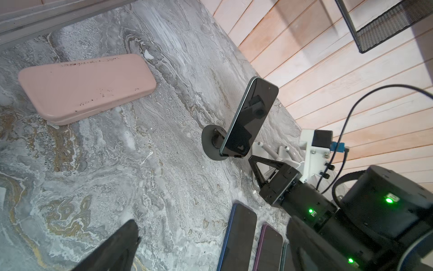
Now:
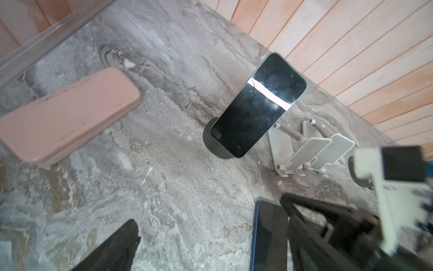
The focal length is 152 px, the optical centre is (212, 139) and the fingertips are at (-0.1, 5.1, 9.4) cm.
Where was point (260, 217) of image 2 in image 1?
[234, 217]
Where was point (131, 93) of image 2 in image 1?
[149, 82]
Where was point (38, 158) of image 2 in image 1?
[55, 116]
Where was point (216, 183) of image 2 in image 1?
[204, 180]
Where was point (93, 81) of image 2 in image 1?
[117, 61]
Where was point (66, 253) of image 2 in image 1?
[59, 211]
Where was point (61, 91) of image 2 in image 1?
[88, 61]
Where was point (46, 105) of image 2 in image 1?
[72, 69]
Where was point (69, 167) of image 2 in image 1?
[77, 131]
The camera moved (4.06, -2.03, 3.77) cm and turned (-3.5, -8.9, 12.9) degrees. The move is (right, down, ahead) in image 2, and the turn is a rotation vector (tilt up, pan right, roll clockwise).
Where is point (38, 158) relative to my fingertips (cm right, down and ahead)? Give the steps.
Match in image 1: (55, 116)
Lens distortion: small
Without the rotation = (55, 116) rotated by (3.5, 8.9, -12.9) degrees = (95, 139)
Parallax in x = 95 - 38 = 57 px
Pixels from centre = 95 - 212 = -117 px
Depth = (focal length × move right - pixels from centre × move ahead) / parallax = (152 × 4.06 - (-117) × 3.77) / 57 = (617.12 - (-441.09)) / 57 = 1058.21 / 57 = 18.6 cm
Right of the camera ≈ -21.3 cm
Down from the camera ≈ 2.1 cm
Offset = (right, down, depth) - fingertips = (-21.3, 2.1, 18.6) - (-0.1, 5.1, 9.4) = (-21.2, -3.0, 9.2) cm
Between the fingers? no
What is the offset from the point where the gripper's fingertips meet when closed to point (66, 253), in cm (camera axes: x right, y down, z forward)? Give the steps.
Match in image 1: (59, 211)
Lens distortion: small
Without the rotation = (59, 211) rotated by (3.5, 8.9, -12.9) degrees = (119, 217)
Parallax in x = 119 - 66 = 53 px
Pixels from centre = 119 - 212 = -93 px
Depth = (focal length × move right - pixels from centre × move ahead) / parallax = (152 × 4.06 - (-93) × 3.77) / 53 = (617.12 - (-350.61)) / 53 = 967.73 / 53 = 18.3 cm
Right of the camera ≈ -17.6 cm
Down from the camera ≈ 12.8 cm
Offset = (right, down, depth) - fingertips = (-17.6, 12.8, 18.3) - (-0.1, 5.1, 9.4) = (-17.5, 7.7, 8.9) cm
Between the fingers? no
